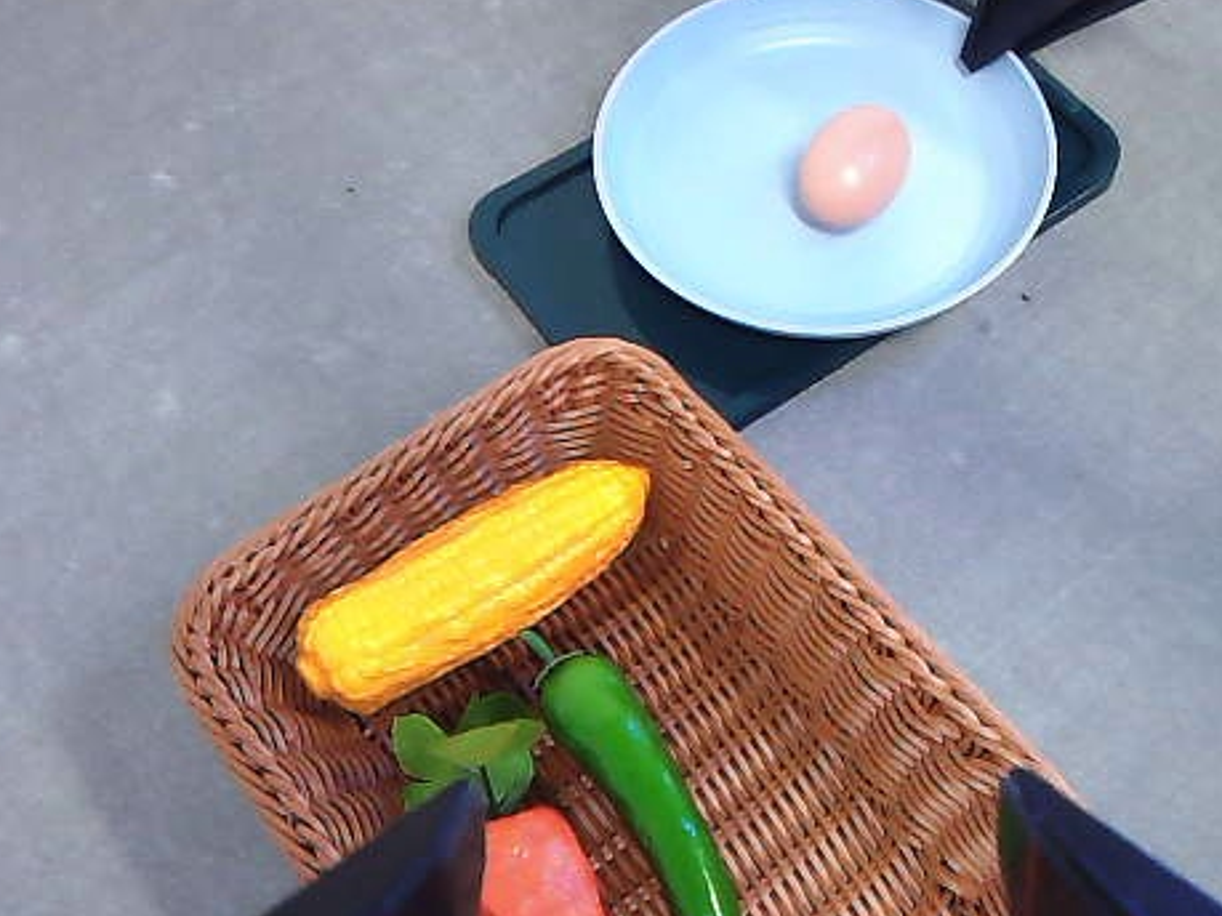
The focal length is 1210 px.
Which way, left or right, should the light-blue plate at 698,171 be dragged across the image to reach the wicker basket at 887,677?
Right.
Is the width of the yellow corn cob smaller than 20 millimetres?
No.
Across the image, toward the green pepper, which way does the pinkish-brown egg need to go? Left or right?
Left.
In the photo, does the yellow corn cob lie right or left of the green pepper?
Left.
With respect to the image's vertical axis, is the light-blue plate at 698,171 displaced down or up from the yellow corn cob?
Up.
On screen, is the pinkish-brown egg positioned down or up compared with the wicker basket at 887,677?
Up.
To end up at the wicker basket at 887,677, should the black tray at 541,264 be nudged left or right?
Right.
